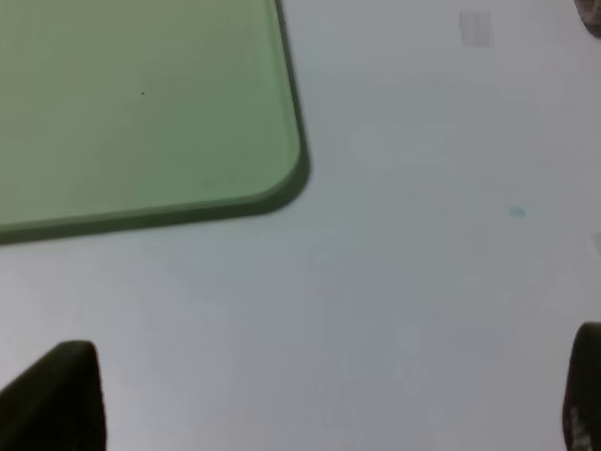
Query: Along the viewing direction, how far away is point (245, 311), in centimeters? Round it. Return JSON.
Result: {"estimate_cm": 37}
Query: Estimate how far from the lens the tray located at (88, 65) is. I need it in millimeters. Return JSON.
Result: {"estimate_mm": 444}
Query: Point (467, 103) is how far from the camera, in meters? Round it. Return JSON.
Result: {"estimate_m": 0.44}
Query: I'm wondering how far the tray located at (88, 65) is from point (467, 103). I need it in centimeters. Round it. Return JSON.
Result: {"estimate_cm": 22}
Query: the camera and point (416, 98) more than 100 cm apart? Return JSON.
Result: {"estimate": false}
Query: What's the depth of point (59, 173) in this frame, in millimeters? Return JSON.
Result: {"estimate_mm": 405}
